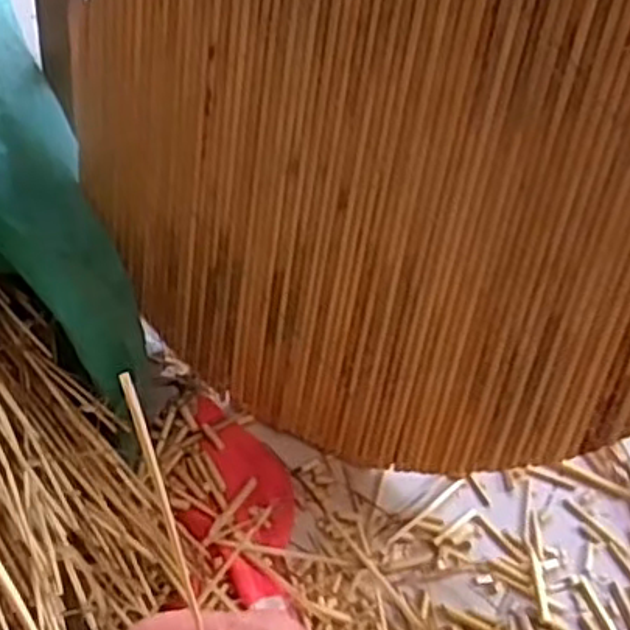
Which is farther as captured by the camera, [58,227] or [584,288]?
[58,227]

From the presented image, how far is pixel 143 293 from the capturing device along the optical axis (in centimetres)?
86.0

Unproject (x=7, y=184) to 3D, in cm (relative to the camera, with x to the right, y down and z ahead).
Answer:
(-29.4, -12.5, 81.6)

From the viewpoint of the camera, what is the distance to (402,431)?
853mm

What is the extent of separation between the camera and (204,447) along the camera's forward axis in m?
0.840

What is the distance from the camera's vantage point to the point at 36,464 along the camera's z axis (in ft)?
2.288

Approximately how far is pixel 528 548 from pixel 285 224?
1.270 feet

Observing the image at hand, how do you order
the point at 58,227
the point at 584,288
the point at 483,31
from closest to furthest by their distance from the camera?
the point at 483,31, the point at 584,288, the point at 58,227

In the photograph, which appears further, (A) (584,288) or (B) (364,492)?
(B) (364,492)

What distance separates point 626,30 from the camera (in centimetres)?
62.7

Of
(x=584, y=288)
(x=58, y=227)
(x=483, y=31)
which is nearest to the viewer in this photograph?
(x=483, y=31)

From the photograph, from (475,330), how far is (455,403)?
0.079 metres

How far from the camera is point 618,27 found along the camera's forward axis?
628 mm

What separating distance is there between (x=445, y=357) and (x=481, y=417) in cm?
6.7

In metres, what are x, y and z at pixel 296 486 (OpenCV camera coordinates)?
(-0.020, 0.167, 0.863)

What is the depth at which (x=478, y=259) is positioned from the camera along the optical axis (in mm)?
742

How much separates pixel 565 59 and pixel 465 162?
100 mm

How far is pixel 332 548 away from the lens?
0.831m

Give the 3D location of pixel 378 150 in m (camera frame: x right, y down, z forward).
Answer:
(0.047, -0.130, 0.722)

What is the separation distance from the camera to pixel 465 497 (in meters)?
0.889

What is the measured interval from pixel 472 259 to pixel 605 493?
324 mm

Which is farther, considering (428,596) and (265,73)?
(428,596)

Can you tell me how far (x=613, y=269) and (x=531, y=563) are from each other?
0.307 meters
